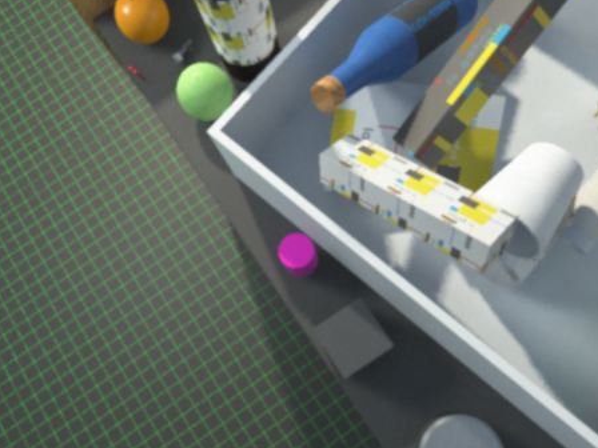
which farther the point at (587, 143) or the point at (190, 351) ... The point at (190, 351).
the cylinder near (298, 255) distance from the ball near (204, 91) ... 22.3 cm.
distance from camera to the point at (497, 387) ... 51.2 cm.
deeper of the cylinder near (298, 255) and the point at (210, 59) ... The point at (210, 59).
which farther the point at (32, 60) or the ball near (204, 91) ... The point at (32, 60).
depth reading for the point at (415, 70) ... 64.2 cm.
camera range to the point at (288, 24) ... 68.3 cm.
